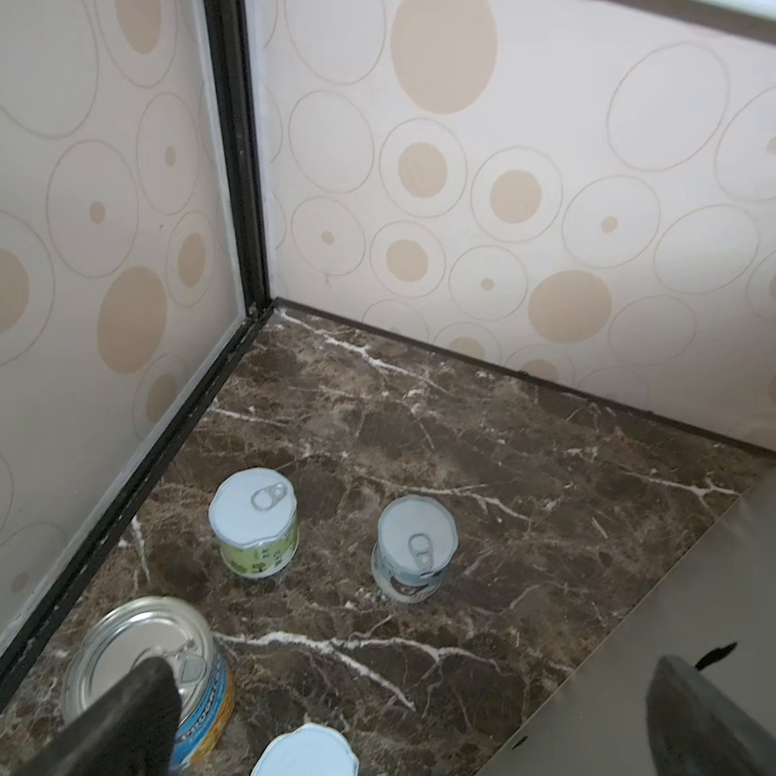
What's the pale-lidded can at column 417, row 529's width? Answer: 68 mm
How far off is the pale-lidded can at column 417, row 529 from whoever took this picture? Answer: 438 mm
